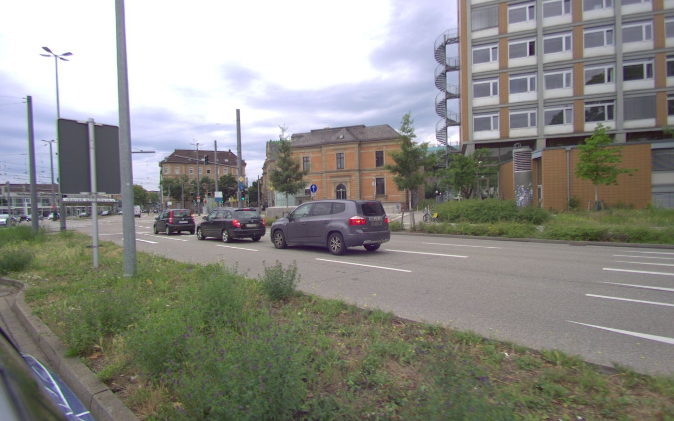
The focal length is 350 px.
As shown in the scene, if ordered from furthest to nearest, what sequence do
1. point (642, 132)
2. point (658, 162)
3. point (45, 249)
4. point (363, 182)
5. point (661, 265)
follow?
1. point (363, 182)
2. point (642, 132)
3. point (658, 162)
4. point (45, 249)
5. point (661, 265)

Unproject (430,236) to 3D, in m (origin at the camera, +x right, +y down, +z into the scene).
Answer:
(4.82, 1.27, 17.07)

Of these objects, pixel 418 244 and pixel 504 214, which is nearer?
pixel 418 244

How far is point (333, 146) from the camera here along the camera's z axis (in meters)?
55.1

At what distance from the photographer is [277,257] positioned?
10.3 meters

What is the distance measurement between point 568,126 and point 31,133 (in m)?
43.4

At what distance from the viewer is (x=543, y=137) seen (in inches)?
1420

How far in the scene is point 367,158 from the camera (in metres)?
54.5

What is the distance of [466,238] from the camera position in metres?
15.7

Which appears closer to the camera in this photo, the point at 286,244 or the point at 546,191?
the point at 286,244

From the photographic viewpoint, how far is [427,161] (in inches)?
722

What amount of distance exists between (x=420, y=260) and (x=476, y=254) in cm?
235

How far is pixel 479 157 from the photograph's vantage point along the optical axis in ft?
112

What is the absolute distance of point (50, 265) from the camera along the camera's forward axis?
29.5 ft

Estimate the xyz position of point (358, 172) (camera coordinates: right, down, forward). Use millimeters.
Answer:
(4187, -5583, 54045)

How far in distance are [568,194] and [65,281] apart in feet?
95.1

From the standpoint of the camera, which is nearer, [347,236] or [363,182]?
[347,236]

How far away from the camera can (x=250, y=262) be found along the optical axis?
30.8 feet

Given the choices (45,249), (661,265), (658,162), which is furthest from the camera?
(658,162)

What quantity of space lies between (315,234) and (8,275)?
7.34 meters

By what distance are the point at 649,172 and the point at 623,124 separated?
1379 centimetres

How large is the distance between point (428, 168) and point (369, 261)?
10484 millimetres

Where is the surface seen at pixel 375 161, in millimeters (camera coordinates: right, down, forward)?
(6839, -7282, 54313)
